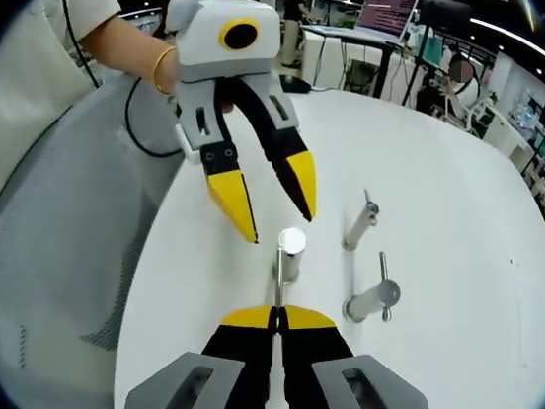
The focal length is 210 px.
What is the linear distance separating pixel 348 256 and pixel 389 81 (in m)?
2.021

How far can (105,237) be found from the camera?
7.75 inches

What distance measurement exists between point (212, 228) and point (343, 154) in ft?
0.705

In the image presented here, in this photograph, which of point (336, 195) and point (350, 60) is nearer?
point (336, 195)

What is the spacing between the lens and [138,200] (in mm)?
252

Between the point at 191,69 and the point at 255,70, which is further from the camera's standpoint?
the point at 255,70

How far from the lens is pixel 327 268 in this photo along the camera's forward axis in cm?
18.9

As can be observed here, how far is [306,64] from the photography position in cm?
172.1

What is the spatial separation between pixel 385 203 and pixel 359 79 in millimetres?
2158

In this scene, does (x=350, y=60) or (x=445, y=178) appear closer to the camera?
(x=445, y=178)

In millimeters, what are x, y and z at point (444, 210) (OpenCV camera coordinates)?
(260, 6, 238)

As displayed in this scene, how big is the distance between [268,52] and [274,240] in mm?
170

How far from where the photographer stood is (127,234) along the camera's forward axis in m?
0.233

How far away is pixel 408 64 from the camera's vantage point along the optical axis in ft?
4.123

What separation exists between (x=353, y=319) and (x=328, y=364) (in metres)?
0.123

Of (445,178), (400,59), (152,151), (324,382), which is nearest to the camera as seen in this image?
(324,382)

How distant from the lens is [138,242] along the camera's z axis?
25.2 cm

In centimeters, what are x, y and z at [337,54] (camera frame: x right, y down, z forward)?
(57.9, -136.6, 148.2)

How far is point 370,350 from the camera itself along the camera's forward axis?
0.137m

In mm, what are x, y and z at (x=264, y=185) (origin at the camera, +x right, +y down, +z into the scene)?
(-10, -23, 254)

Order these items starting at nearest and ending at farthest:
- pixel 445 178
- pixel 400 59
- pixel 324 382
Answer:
pixel 324 382 < pixel 445 178 < pixel 400 59

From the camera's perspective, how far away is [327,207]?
23.4 centimetres

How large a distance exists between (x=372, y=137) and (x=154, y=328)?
16.52 inches
